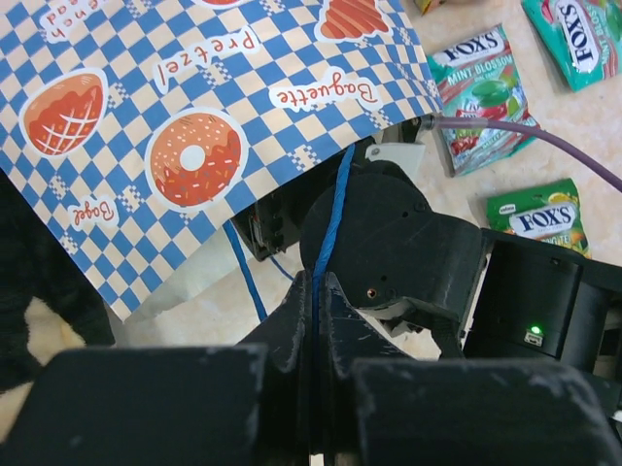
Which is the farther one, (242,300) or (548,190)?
(548,190)

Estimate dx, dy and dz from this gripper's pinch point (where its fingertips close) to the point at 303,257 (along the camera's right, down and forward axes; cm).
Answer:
(-0.6, -0.9, 1.4)

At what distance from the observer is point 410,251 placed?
146 millimetres

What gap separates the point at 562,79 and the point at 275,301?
1.529 feet

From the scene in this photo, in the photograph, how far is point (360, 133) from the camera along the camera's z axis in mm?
162

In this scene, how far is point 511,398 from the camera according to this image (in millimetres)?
32

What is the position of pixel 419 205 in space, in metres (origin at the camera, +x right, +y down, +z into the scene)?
(0.041, -0.011, 0.149)

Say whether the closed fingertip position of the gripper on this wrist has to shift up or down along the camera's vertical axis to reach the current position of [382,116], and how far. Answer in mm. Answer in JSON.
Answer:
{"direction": "up", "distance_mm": 71}

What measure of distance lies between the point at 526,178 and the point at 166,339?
45.9 centimetres

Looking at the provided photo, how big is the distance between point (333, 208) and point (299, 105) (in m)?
0.046

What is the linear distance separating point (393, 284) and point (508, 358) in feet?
0.273

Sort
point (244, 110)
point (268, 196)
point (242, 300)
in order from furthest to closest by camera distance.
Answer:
point (242, 300), point (268, 196), point (244, 110)

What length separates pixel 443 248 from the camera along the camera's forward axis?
14.2 cm

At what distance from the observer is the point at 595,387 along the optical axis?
0.540 ft

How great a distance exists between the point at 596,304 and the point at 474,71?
331 mm

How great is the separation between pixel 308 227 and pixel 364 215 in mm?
26

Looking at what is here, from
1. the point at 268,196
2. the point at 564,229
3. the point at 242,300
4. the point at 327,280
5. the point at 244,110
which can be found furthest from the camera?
the point at 564,229

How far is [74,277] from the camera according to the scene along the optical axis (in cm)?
31.3

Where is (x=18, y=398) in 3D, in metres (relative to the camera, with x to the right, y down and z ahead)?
(-0.190, 0.105, 0.240)

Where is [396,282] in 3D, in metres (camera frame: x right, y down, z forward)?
(0.031, 0.019, 0.145)

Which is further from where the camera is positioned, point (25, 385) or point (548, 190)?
point (548, 190)

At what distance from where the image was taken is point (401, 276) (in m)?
0.145

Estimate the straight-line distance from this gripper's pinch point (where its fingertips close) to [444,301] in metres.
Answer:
0.048

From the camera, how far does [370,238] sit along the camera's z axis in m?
0.153

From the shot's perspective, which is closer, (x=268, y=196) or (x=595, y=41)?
(x=268, y=196)

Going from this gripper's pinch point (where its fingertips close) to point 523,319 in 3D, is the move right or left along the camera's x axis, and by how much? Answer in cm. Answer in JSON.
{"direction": "right", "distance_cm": 9.9}

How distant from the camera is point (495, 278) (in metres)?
0.197
